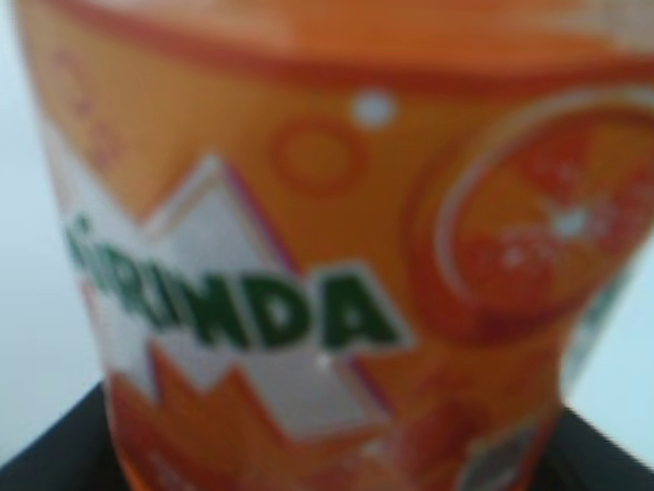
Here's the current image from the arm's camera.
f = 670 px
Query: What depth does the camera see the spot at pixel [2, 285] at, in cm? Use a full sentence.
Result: The spot at pixel [2, 285] appears at a camera distance of 22.3 centimeters.
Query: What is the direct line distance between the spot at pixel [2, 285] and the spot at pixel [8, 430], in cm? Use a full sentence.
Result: The distance separating the spot at pixel [2, 285] and the spot at pixel [8, 430] is roughly 5.6 centimeters.
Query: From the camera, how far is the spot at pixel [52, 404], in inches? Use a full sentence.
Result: The spot at pixel [52, 404] appears at a camera distance of 7.6 inches.
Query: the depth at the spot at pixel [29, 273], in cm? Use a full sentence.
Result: The camera is separated from the spot at pixel [29, 273] by 22.8 centimeters.
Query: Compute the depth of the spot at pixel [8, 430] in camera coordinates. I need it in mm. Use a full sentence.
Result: The estimated depth of the spot at pixel [8, 430] from the camera is 186 millimeters.
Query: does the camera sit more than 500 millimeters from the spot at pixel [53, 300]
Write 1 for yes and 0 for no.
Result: 0
